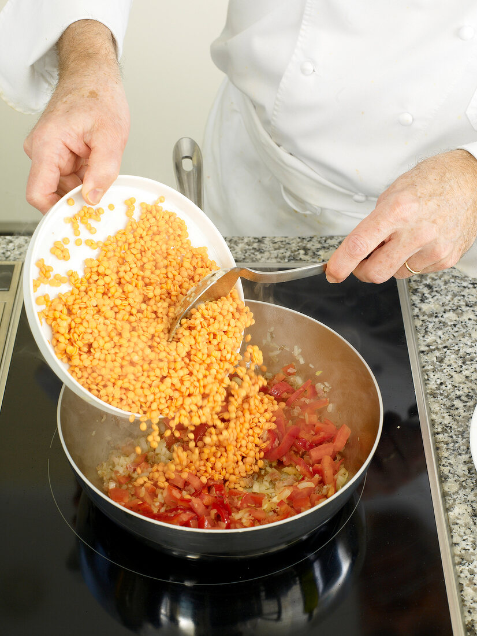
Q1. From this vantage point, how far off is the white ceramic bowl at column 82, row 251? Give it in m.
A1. Around 0.665 m.

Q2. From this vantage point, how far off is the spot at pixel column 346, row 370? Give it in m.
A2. Around 0.754 m.

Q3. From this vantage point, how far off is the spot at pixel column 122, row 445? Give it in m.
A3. Around 0.749 m.

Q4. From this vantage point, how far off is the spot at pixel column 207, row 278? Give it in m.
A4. Around 0.682 m.

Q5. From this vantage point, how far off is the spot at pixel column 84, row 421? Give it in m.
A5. Around 0.729 m.

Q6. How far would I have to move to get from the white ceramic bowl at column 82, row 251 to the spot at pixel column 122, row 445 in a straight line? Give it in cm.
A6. 18.6 cm

